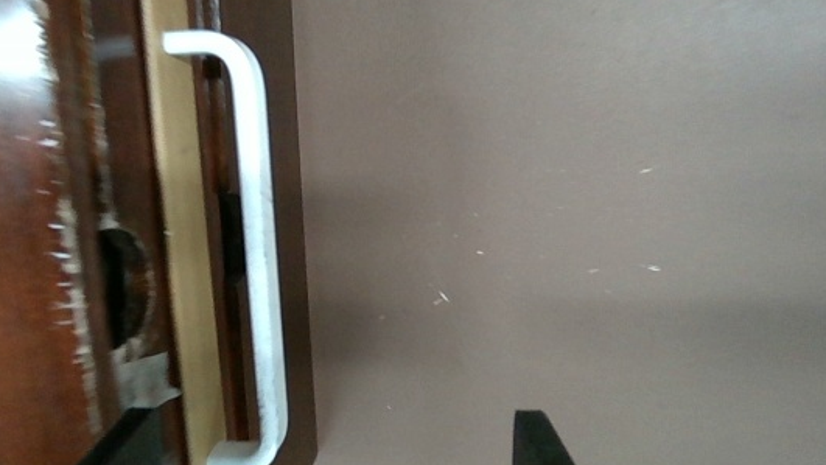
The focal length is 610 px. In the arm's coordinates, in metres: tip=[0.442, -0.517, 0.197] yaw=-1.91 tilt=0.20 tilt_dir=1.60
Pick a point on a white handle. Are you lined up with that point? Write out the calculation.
White handle: pixel (232, 456)
Going straight down, the gripper lands at: (419, 262)
Error right in the picture ≈ -0.052 m
Error up in the picture ≈ -0.038 m
Picture right, in the arm's axes = (cos(yaw), sin(yaw)) = (cos(-1.91), sin(-1.91)) = (-0.333, -0.943)
Picture up, in the arm's axes = (-sin(yaw), cos(yaw)) = (0.943, -0.333)
Move = error right × picture right + error up × picture up = -0.052 × (-0.333, -0.943) + (-0.038) × (0.943, -0.333) = (-0.019, 0.062) m
New position = tip + move = (0.442, -0.517) + (-0.019, 0.062) = (0.423, -0.455) m
Length of the move = √((-0.019)² + 0.062²) = 0.065 m
Lined up (within 0.02 m)? 0.065 ≥ 0.02, so no
